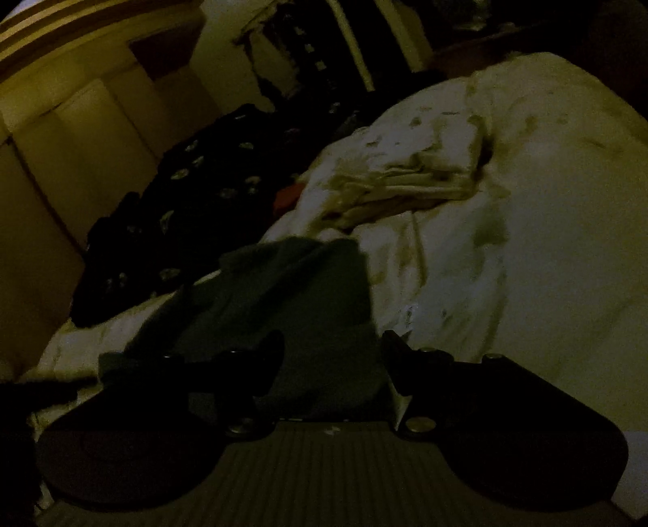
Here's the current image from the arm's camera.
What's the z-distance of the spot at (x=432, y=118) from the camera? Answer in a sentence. The z-distance from the camera to the spot at (x=432, y=118) is 36.2 cm.
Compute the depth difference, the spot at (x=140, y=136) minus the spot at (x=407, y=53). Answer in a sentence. The spot at (x=140, y=136) is farther from the camera than the spot at (x=407, y=53) by 27.1 cm.
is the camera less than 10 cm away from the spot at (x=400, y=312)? No.
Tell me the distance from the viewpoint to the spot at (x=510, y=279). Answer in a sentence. The camera's distance to the spot at (x=510, y=279) comes out to 12.7 cm.
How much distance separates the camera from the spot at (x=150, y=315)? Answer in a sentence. The range from the camera to the spot at (x=150, y=315) is 36.9 cm.
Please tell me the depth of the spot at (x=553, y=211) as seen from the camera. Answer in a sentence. Along the camera's viewing axis, the spot at (x=553, y=211) is 13.6 cm out.
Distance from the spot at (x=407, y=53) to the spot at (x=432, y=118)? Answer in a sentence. The actual distance between the spot at (x=432, y=118) and the spot at (x=407, y=53) is close to 129.1 cm.
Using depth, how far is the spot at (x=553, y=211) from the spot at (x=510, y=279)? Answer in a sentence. Taking depth into account, the spot at (x=553, y=211) and the spot at (x=510, y=279) are 5.5 cm apart.
